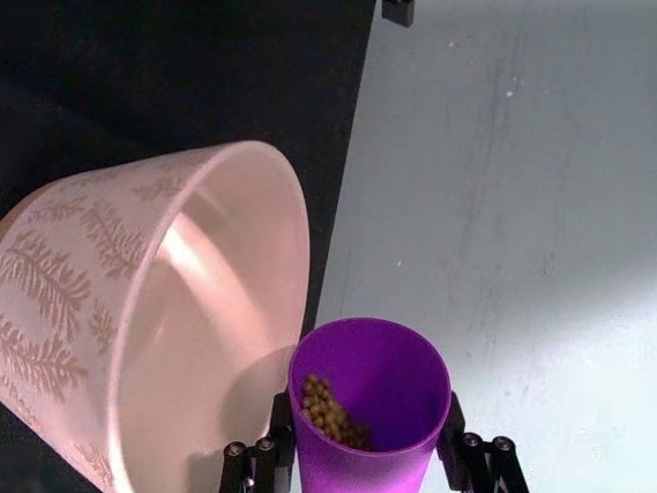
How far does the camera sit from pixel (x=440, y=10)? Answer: 82.0 centimetres
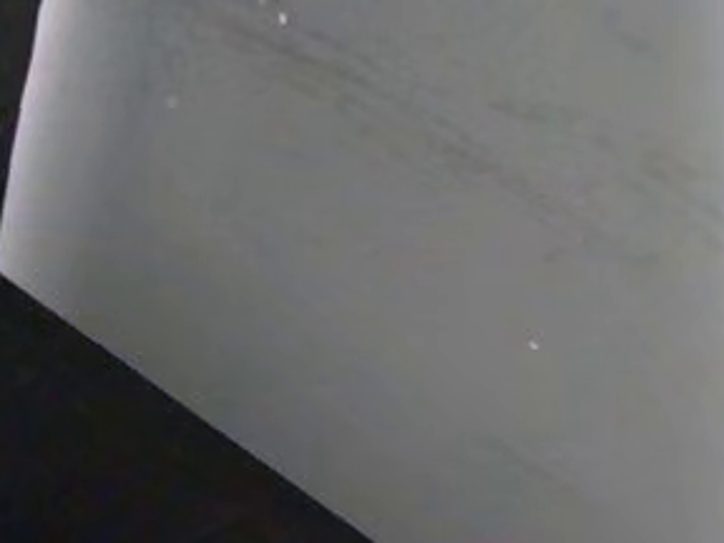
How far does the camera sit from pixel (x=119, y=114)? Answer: 96.7 centimetres
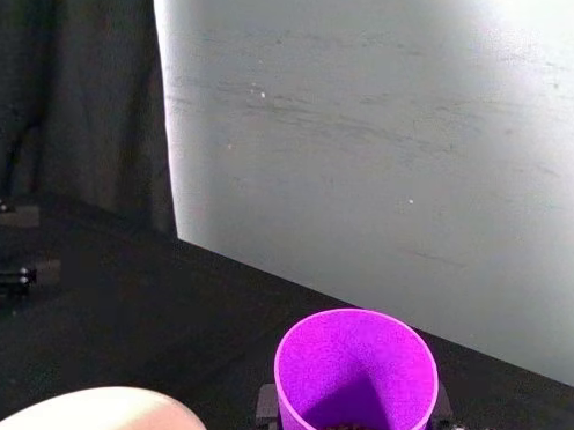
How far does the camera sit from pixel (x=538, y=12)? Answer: 58.1 centimetres
